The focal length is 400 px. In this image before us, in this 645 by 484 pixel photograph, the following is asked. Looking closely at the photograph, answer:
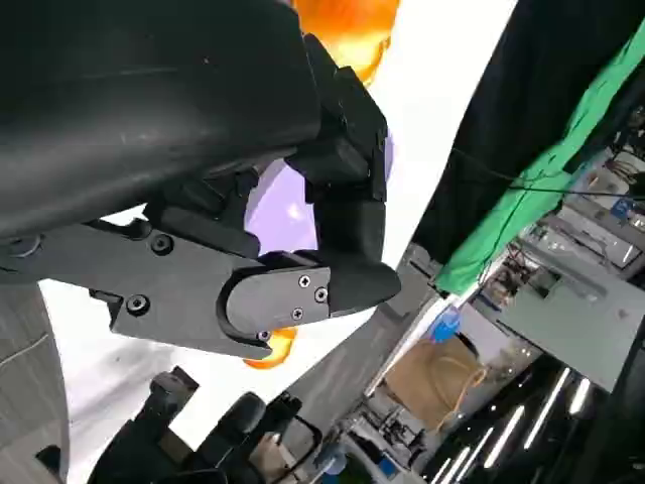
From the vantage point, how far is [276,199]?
13.12 inches

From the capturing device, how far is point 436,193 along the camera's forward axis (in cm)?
89.1

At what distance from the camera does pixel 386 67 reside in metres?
0.337

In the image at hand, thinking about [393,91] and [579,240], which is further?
[579,240]

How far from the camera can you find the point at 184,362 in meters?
0.399

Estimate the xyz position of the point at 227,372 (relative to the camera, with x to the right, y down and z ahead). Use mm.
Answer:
(-125, 161, 494)

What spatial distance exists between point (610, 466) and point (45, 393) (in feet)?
15.067

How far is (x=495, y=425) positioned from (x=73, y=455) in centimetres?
565.3

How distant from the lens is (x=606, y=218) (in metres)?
6.809

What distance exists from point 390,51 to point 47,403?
1.608 metres

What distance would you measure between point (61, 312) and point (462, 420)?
622.2cm

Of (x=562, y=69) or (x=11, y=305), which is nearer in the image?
(x=562, y=69)

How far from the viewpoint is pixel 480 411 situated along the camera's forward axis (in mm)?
5626

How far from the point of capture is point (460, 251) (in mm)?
908

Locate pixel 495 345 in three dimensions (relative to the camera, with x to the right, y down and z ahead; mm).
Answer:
(2553, 1559, 6030)

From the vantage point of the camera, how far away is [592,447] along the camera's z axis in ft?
12.383

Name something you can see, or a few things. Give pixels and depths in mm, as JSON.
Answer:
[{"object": "plate", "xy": [277, 212], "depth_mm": 350}]
